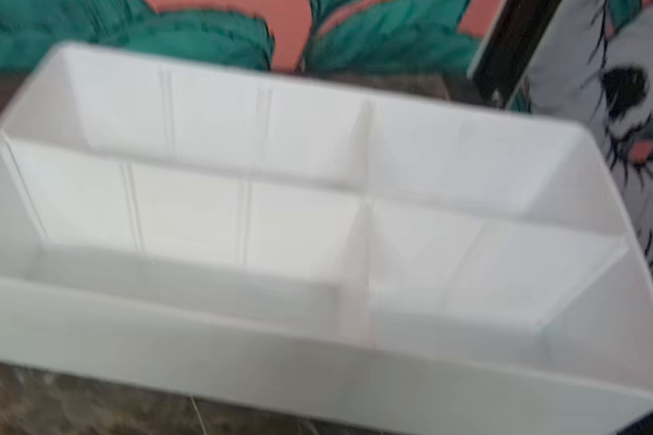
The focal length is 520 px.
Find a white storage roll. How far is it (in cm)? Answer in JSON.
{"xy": [241, 362], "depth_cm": 23.1}
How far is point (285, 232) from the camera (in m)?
0.280
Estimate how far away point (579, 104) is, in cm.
41.4
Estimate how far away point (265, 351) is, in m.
0.219
